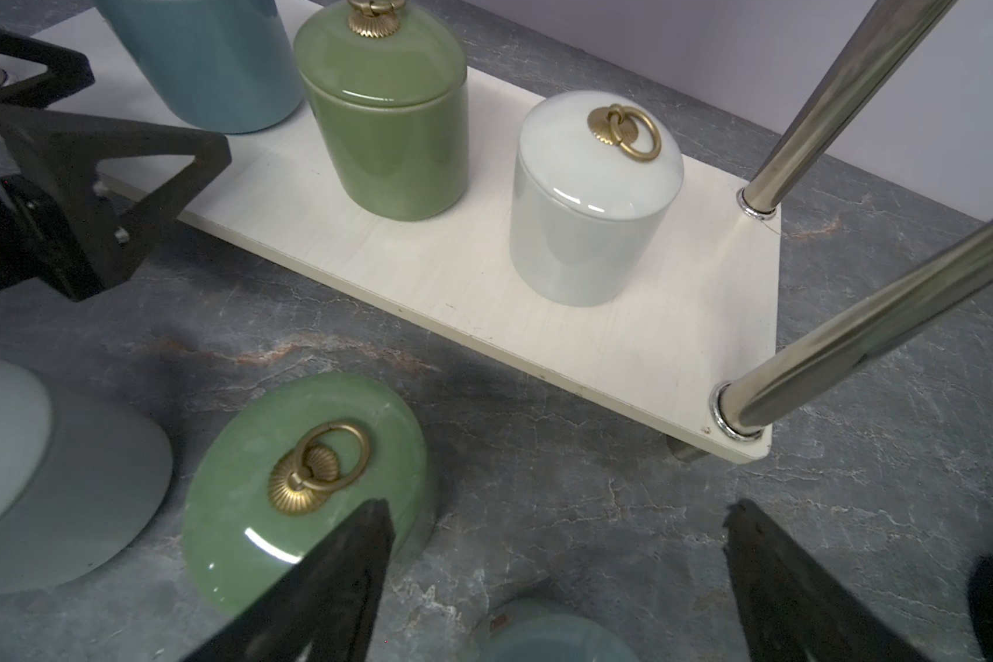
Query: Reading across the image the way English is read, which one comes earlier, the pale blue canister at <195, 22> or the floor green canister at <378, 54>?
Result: The pale blue canister.
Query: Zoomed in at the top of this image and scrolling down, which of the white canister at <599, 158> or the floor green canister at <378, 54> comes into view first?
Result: The floor green canister.
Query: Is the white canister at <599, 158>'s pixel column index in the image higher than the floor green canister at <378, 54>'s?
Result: Yes.
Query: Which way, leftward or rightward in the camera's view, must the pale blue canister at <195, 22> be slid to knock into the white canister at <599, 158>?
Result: Rightward.
